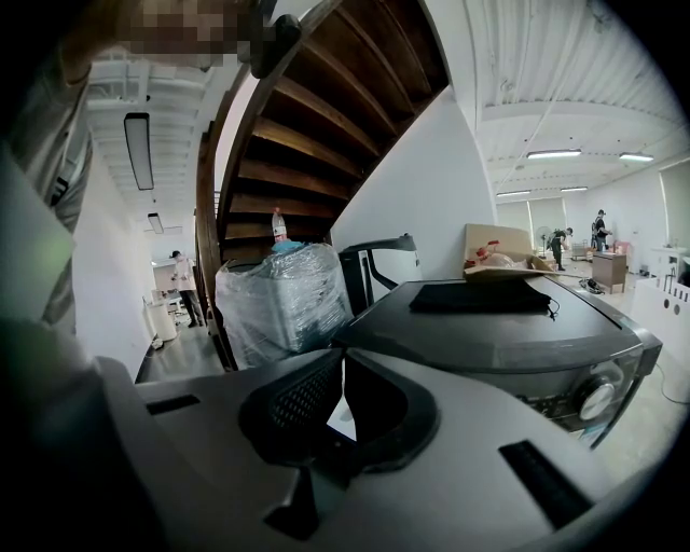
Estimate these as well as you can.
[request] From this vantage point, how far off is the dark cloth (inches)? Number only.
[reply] 13.8
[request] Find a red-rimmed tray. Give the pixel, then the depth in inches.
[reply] Not in view.
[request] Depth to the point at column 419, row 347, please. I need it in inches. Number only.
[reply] 9.7
